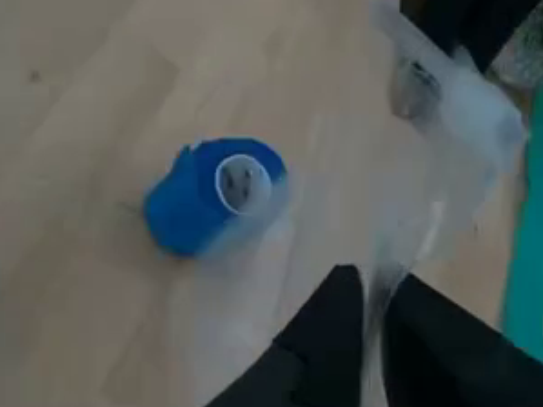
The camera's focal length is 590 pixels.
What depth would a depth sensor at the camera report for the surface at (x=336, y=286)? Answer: 9.1 centimetres
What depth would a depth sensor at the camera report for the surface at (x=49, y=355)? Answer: 26.6 centimetres
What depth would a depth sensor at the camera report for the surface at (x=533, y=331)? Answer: 42.7 centimetres
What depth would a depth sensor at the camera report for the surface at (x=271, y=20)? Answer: 39.6 centimetres
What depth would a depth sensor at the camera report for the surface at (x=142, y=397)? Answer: 28.0 centimetres
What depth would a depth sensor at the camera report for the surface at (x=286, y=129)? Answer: 37.3 centimetres
